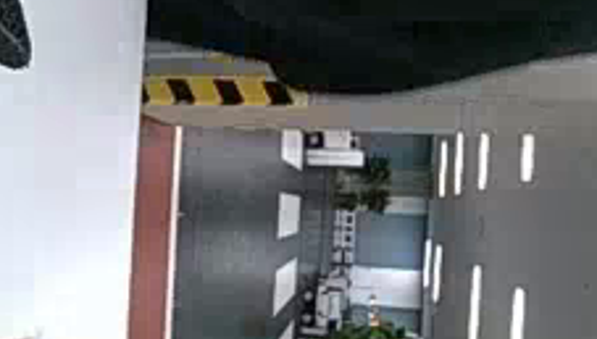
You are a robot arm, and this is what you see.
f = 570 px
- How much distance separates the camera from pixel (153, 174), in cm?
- 281.6 centimetres.
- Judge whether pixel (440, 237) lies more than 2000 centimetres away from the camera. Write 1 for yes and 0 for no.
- 0
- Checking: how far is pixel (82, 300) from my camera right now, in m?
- 0.467 metres.
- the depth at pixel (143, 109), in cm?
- 243.8 centimetres.
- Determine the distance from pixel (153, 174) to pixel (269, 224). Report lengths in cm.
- 335.4 centimetres.
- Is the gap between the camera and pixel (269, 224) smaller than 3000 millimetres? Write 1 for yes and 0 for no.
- 0
